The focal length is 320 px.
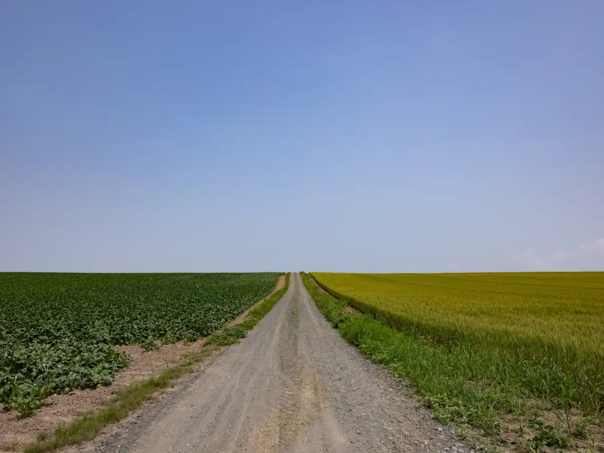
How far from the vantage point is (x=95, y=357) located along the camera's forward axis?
12.1m

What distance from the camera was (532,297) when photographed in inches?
1076

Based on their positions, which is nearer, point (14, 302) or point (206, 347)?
point (206, 347)

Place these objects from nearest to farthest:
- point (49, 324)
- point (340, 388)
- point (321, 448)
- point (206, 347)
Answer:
point (321, 448)
point (340, 388)
point (206, 347)
point (49, 324)

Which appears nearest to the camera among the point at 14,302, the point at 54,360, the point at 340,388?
the point at 340,388

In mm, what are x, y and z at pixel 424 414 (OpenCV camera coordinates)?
(2811, 4327, 7278)

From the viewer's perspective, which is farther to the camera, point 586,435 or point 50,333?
point 50,333

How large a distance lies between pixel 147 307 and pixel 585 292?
131ft

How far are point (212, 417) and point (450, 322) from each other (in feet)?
35.5

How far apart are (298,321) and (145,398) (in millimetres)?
14521

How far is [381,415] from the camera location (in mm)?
7299

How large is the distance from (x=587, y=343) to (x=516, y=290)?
29731mm

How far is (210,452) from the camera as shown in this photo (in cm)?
573

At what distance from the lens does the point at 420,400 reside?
807 cm

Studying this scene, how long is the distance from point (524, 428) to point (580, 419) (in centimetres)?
136

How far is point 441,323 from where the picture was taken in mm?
13968

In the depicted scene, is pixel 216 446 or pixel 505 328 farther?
pixel 505 328

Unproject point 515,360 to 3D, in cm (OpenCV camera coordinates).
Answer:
(660, 418, 981)

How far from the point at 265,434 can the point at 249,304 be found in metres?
26.9

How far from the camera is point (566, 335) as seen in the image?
10463 mm

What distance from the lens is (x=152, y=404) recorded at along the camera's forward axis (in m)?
8.32

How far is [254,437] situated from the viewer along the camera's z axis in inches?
248

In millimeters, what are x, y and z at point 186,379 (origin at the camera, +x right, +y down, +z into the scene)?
(-3855, 5133, 10652)
